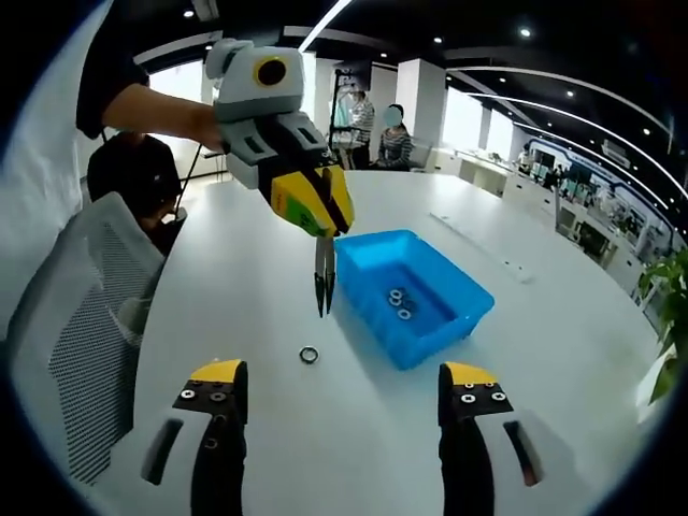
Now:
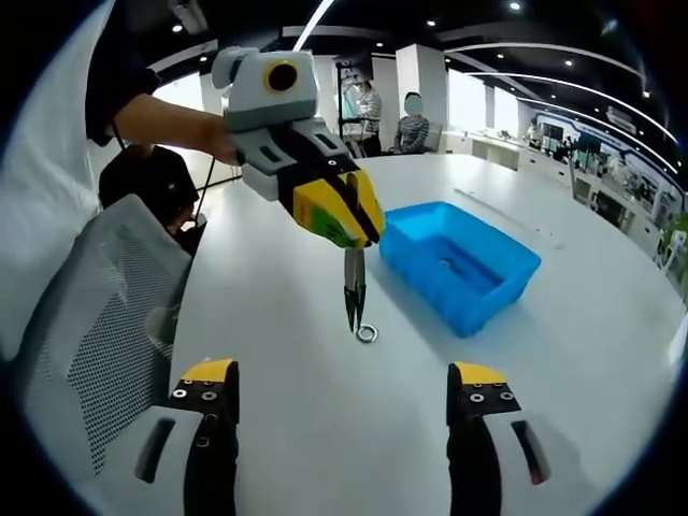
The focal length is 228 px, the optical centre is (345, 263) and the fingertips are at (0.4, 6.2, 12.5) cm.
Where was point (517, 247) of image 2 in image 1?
[473, 286]
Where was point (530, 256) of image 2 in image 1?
[484, 296]
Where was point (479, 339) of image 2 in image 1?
[421, 371]
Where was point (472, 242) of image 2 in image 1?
[430, 274]
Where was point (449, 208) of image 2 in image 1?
[413, 237]
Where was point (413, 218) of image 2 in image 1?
[370, 247]
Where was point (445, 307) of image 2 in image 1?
[387, 340]
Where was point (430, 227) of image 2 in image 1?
[390, 254]
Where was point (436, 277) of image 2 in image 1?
[381, 311]
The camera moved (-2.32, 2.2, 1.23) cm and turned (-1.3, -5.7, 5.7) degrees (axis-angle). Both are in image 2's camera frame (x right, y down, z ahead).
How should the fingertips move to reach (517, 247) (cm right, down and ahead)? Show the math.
Match in image 1: (473, 286)
Lens distortion: too large to triangulate
Depth ≈ 19.8 cm
Right of the camera ≈ 18.9 cm
Down from the camera ≈ -1.7 cm
Offset = (right, down, depth) - fingertips = (18.9, -1.7, 19.8) - (0.4, 6.2, 12.5) = (18.5, -7.9, 7.3) cm
Is that point where the fingertips would close? no
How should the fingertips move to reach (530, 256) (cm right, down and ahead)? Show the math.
Match in image 1: (484, 296)
Lens distortion: too large to triangulate
Depth ≈ 18.2 cm
Right of the camera ≈ 19.6 cm
Down from the camera ≈ -0.7 cm
Offset = (right, down, depth) - fingertips = (19.6, -0.7, 18.2) - (0.4, 6.2, 12.5) = (19.2, -6.9, 5.7) cm
Is that point where the fingertips would close? no
